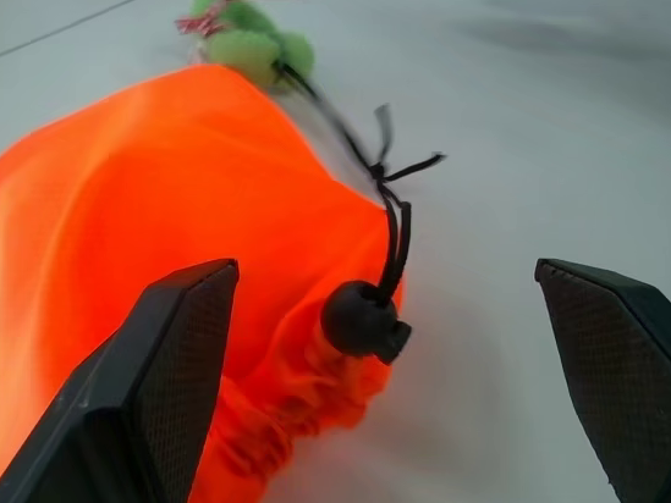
How much extra distance from the camera does pixel (370, 502) have compared with the round black stopper seen at (361, 319)?
Pixel (370, 502) sits 0.020 m further back.
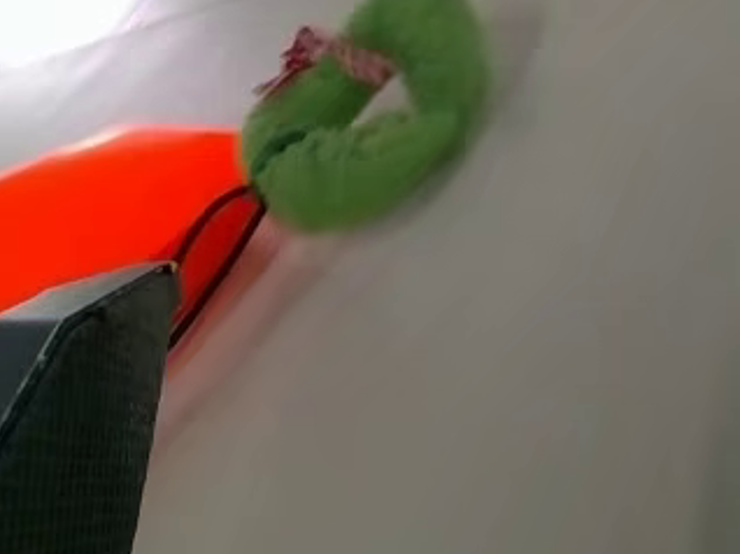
How much extra distance from the camera does pixel (371, 115) have compared with pixel (294, 352)?
Pixel (371, 115) sits 0.038 m further back.
